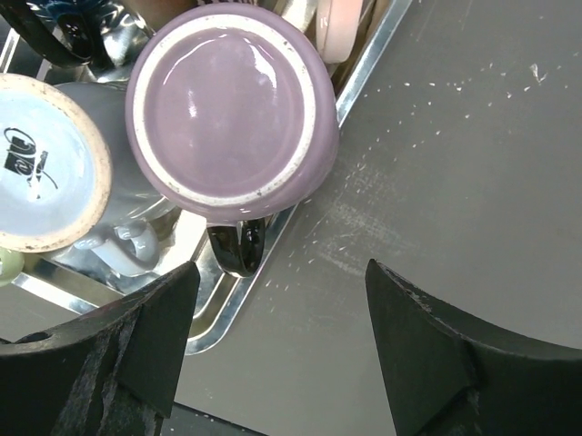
Would a camera move just long enough to touch the white mug near 75,188 be too short to touch the pale green mug near 11,259? yes
In the horizontal range covered by the white mug near 75,188 and the handle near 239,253, is the white mug near 75,188 at the left or right end? left
Which of right or left would make the claim 'the white mug near 75,188 isn't on the gripper's ___' the truth, judging by the camera view? right
From the camera's view, is it untrue that the pale green mug near 11,259 is not to the right of the handle? no
